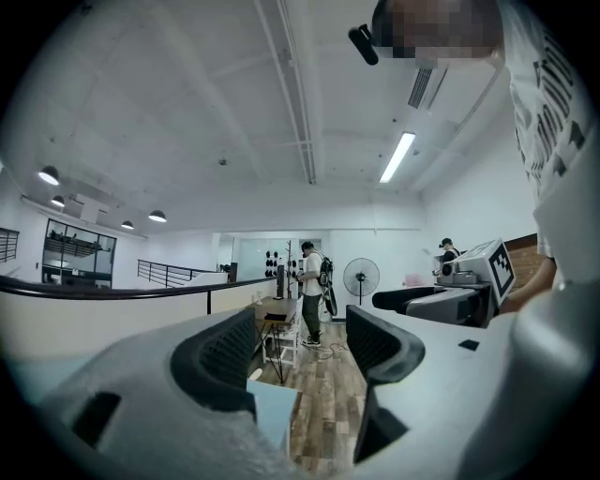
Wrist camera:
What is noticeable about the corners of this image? They are darkened to black.
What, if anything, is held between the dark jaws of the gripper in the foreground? Nothing; the jaws are empty.
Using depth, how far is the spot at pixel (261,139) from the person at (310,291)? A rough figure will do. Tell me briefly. Somewhere around 2.9 m.
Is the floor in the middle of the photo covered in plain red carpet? No, it has a wood-plank appearance.
